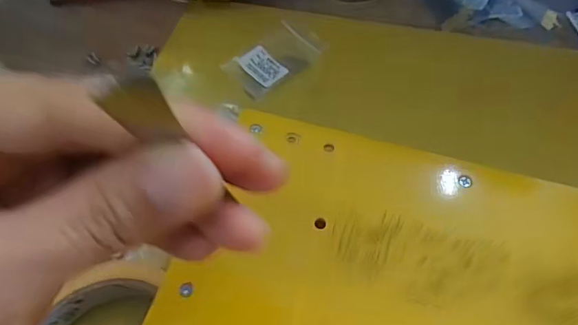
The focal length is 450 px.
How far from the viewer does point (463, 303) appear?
0.163 m

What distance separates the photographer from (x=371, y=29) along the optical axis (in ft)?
1.048

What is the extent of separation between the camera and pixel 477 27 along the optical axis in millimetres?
311

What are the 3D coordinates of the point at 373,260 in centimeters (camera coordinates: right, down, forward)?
(3.2, 3.7, 17.3)

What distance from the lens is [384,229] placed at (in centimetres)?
18.0

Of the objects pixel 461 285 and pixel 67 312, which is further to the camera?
pixel 67 312

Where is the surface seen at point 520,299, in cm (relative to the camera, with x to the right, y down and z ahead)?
(8.3, 4.9, 16.2)

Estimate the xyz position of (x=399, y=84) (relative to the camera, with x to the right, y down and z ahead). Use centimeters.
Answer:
(7.1, -5.0, 28.9)

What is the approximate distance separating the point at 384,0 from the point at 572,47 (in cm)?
12.9

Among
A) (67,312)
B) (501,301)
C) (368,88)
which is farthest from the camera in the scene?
(368,88)

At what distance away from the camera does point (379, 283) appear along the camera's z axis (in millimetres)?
168

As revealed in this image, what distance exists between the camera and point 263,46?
1.009 ft

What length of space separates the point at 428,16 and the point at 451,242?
0.659 ft

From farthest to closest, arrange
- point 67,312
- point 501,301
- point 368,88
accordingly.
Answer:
point 368,88, point 67,312, point 501,301

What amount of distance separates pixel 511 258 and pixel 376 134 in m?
0.117

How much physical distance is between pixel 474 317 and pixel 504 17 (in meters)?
0.235

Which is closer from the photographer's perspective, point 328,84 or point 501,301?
point 501,301

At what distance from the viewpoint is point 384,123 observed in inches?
10.73

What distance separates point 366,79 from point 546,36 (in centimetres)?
12.8

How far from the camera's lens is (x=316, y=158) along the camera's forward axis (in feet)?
0.651

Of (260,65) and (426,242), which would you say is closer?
(426,242)

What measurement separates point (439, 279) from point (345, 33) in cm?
20.0

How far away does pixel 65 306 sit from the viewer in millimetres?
209
